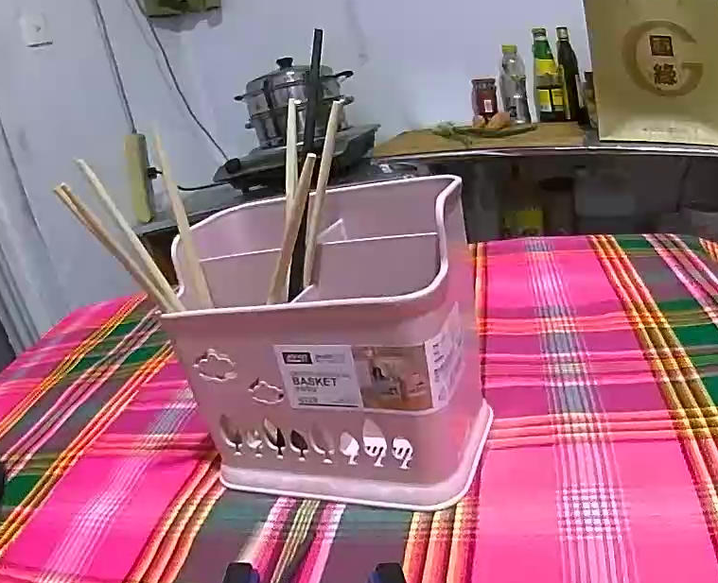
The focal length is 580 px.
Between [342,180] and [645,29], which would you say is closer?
[645,29]

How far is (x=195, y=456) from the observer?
34.5 centimetres

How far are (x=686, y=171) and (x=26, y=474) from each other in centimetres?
149.4

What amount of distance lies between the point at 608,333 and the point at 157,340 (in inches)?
16.30

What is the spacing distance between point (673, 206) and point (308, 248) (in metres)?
1.36

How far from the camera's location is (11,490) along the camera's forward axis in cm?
34.6

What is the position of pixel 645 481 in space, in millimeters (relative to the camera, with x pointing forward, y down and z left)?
(245, 83, -140)

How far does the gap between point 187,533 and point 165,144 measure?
1423 mm

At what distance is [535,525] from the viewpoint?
9.26 inches

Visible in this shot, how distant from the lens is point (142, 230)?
138.2 centimetres

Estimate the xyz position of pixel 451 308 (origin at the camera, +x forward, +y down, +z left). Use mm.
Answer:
(253, 7, -40)

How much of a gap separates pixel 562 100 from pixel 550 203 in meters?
0.28

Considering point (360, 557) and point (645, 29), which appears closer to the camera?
point (360, 557)

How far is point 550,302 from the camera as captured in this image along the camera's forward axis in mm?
455

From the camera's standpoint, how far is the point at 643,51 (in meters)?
0.95

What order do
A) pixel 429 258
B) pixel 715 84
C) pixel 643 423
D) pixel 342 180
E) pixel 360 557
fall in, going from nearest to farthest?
pixel 360 557, pixel 429 258, pixel 643 423, pixel 715 84, pixel 342 180

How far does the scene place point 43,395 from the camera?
0.50m

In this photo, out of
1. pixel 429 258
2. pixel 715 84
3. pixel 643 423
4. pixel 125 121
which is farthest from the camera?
pixel 125 121

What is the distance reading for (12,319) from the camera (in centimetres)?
124.2

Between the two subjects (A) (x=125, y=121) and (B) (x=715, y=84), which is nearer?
(B) (x=715, y=84)

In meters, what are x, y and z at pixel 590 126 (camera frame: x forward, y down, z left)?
(1.260, -0.412, -0.537)

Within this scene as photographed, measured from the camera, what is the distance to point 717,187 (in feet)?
4.18

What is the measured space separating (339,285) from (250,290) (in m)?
0.05
